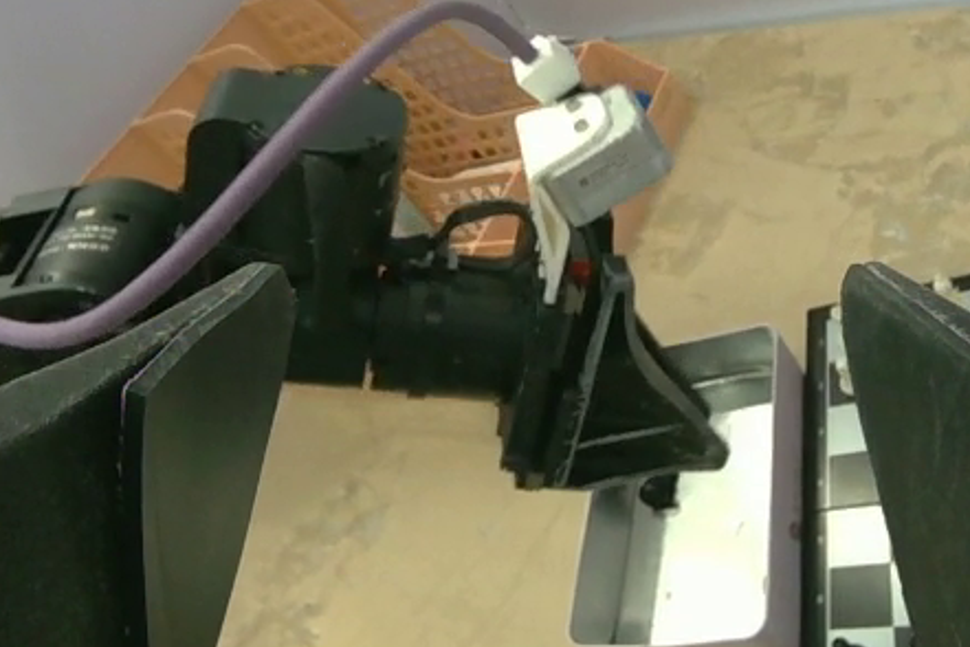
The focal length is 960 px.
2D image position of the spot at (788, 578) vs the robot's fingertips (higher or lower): lower
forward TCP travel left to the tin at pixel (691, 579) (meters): 0.08
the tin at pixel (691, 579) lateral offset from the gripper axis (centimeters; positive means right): +7
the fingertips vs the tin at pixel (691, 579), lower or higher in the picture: higher
